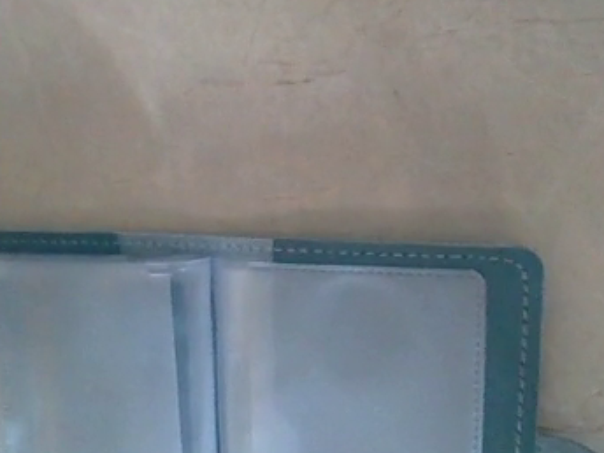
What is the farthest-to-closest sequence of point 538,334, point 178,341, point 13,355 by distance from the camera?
point 13,355
point 178,341
point 538,334

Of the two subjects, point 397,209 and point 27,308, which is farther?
point 27,308

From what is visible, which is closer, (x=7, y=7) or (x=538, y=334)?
(x=538, y=334)

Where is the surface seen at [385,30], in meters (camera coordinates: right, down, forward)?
(0.018, -0.043, 0.157)

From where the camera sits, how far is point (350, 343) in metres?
0.157

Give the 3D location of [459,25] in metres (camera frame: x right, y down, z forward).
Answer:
(0.033, -0.043, 0.153)

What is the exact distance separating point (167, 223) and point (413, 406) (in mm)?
75

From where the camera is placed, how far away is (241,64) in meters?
0.165

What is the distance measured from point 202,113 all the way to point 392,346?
0.072 m

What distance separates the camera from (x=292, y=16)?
16.1 cm

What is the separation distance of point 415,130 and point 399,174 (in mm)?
10

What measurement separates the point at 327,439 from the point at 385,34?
0.306 ft

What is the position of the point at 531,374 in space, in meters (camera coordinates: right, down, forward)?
(0.048, 0.031, 0.147)

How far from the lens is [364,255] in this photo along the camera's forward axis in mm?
156

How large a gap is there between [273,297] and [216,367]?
0.023m

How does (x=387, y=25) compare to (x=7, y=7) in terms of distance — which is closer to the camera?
(x=387, y=25)

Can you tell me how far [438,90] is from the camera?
15.5cm

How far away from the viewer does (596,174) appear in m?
0.149

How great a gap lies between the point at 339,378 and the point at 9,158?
0.107 meters

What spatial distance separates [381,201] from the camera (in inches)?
6.33

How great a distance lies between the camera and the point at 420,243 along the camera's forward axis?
160 millimetres

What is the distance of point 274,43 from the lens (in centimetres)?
16.3

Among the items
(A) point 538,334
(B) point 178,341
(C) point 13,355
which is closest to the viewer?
(A) point 538,334
